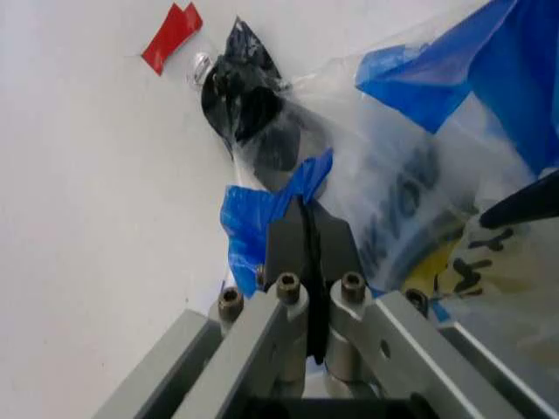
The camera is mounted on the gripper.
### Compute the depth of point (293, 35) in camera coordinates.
roughly 9.8 inches

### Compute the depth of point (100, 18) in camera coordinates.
roughly 10.7 inches

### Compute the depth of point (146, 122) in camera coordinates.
roughly 10.3 inches

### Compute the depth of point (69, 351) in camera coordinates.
roughly 10.2 inches

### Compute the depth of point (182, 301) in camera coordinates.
roughly 9.8 inches

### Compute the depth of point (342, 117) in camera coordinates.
roughly 8.7 inches

